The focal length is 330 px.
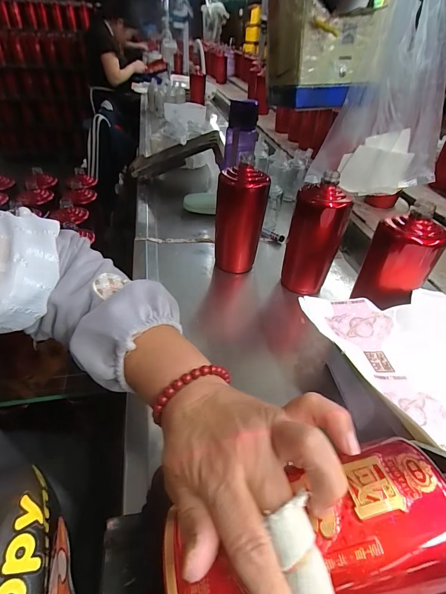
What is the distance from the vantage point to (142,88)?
2184 mm

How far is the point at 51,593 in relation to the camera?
251 millimetres

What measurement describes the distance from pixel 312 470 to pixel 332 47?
0.536 meters

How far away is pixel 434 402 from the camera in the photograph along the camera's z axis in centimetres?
34.7

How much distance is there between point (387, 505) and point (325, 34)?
0.539 metres

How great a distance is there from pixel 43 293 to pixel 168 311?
10.4cm

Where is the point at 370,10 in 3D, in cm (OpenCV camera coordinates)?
(19.5, -38.0, 43.0)

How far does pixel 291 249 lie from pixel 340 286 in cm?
14.3

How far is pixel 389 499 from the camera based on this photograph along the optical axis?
18.0cm

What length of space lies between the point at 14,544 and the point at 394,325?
1.366ft

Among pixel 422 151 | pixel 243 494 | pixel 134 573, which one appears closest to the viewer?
pixel 243 494

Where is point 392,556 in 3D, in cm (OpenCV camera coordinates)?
(9.3, 14.3, 17.9)

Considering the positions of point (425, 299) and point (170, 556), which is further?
point (425, 299)

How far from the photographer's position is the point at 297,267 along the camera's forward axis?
545 mm

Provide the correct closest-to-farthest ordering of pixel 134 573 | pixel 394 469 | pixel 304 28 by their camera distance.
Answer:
pixel 394 469 < pixel 134 573 < pixel 304 28

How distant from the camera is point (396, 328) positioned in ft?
1.335

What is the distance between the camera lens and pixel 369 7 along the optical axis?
42.8cm

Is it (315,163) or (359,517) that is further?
(315,163)

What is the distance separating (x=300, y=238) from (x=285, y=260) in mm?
45

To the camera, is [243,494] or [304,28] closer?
[243,494]

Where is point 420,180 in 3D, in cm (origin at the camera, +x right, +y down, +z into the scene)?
(34.8, -20.5, 57.2)

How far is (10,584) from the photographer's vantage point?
17.1 centimetres

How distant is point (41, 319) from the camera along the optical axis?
0.292 m
